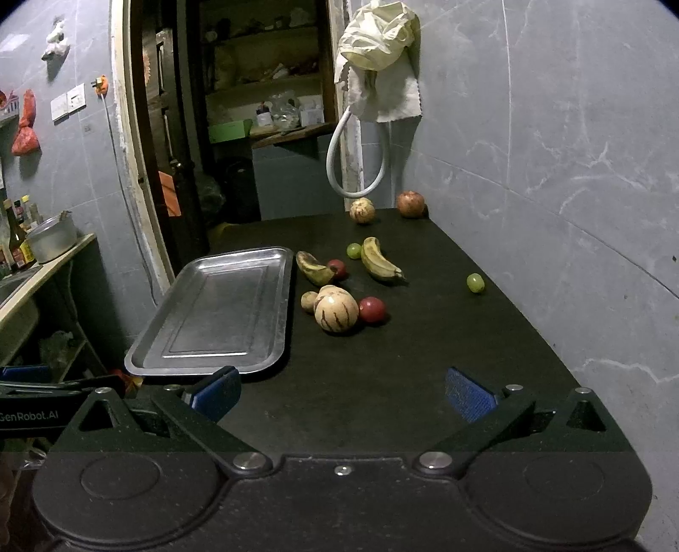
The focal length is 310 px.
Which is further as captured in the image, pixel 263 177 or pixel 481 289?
pixel 263 177

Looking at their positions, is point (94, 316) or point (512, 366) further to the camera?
point (94, 316)

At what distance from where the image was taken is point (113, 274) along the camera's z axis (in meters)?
0.981

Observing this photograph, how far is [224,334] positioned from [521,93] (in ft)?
1.571

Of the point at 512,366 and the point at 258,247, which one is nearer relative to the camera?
the point at 512,366

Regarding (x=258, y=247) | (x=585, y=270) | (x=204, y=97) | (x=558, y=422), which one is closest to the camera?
(x=558, y=422)

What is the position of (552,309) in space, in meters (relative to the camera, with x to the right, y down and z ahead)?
(0.243, 0.020, 0.313)

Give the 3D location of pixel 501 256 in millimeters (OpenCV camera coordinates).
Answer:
(228, -51, 419)

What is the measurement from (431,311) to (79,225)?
122.4cm

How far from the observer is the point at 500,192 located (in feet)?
1.285

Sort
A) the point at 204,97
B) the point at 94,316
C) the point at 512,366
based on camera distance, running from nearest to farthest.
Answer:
1. the point at 512,366
2. the point at 94,316
3. the point at 204,97

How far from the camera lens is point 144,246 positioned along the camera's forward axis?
0.963 m

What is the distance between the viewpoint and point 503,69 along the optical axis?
0.979ft

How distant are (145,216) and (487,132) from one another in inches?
40.86

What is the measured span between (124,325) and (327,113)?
172.4 centimetres

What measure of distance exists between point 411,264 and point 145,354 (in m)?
0.414

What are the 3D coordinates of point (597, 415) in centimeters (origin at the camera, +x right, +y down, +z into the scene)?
(7.1, 3.5, 6.3)

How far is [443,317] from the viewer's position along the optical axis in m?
0.382

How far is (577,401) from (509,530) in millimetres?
58

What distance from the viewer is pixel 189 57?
141.3 cm

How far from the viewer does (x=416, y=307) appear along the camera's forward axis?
40.4 centimetres

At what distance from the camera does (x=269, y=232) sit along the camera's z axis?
665 mm

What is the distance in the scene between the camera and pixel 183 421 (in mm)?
67
